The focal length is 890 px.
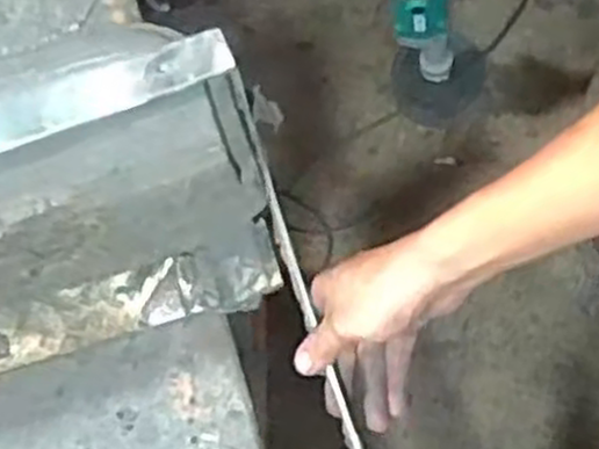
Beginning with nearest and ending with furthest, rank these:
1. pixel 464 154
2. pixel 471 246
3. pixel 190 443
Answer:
pixel 471 246, pixel 190 443, pixel 464 154

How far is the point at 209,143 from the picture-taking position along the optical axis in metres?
0.52

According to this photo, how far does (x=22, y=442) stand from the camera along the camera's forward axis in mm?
605

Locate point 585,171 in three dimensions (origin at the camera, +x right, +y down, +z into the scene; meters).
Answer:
(0.149, -0.028, 0.454)

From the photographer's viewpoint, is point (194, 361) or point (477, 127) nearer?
point (194, 361)

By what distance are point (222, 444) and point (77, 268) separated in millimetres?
150

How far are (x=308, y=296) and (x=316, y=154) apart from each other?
105.3cm

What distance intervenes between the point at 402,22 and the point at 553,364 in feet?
2.04

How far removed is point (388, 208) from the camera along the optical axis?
1.61 metres

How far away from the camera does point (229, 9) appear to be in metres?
1.78

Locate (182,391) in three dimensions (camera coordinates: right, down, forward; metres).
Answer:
(-0.079, 0.114, 0.612)

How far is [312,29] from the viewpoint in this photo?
1752 millimetres

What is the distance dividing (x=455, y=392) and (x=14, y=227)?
1079 millimetres

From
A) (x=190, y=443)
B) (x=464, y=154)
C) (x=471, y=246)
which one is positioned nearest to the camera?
(x=471, y=246)

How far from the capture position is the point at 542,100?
165.1 cm

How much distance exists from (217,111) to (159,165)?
0.151 feet

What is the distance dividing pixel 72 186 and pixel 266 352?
2.987ft

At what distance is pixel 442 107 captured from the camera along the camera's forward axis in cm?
157.2

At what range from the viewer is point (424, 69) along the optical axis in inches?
61.61

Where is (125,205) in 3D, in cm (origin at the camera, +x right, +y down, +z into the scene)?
(-10.0, -1.0, 52.8)

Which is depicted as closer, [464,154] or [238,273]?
[238,273]

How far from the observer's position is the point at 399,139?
165.5cm

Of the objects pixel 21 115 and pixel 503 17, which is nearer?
pixel 21 115
